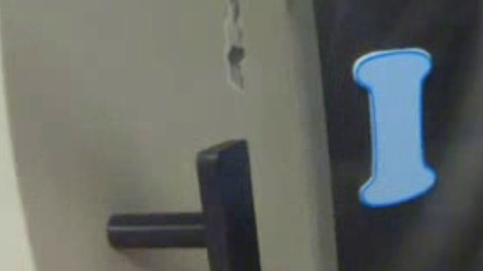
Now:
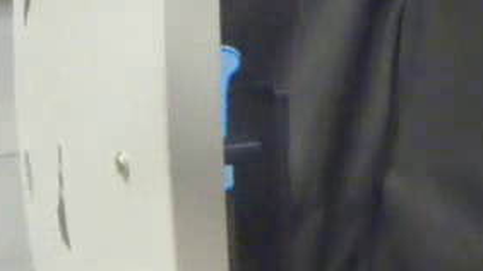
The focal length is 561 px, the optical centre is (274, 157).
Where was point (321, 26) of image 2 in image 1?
out of view
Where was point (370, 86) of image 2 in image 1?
out of view
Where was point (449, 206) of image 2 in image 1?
out of view
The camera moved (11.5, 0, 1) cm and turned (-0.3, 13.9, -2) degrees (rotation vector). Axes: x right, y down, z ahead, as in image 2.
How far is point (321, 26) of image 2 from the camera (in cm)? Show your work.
Same point in image 1: out of view, so can't triangulate
Depth by eye ~ 115.2 cm
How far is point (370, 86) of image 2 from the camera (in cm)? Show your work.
Same point in image 1: out of view, so can't triangulate
Depth by eye ~ 122.8 cm
